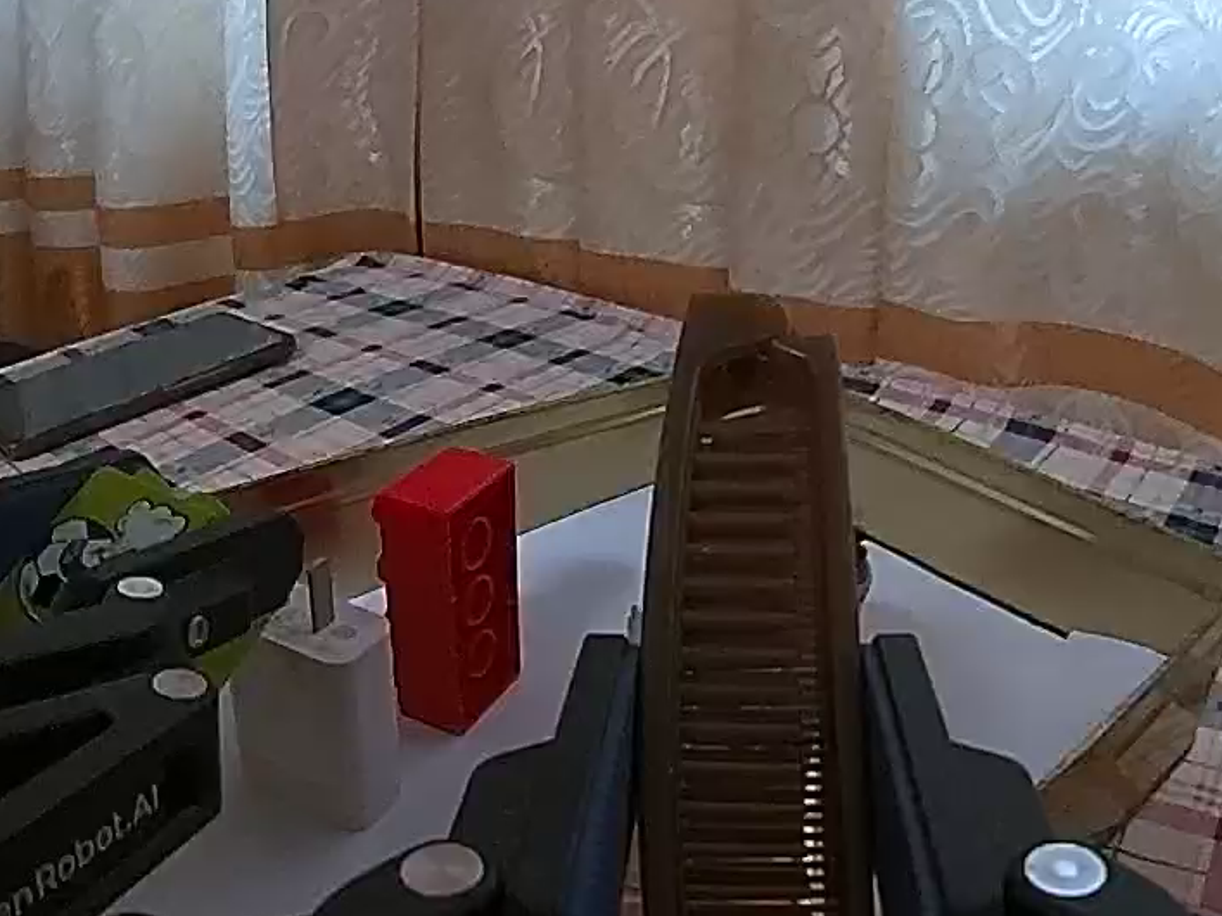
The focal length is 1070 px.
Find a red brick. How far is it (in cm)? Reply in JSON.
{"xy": [453, 595], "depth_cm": 23.2}
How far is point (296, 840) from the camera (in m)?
0.202
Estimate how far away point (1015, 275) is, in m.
0.481
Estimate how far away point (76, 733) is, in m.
0.097
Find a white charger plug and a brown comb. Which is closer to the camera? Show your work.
White charger plug: pixel (332, 725), depth ≈ 19.5 cm
Brown comb: pixel (756, 690), depth ≈ 11.3 cm
Compare the depths: 11.3 < 19.5
Closer to the camera: brown comb
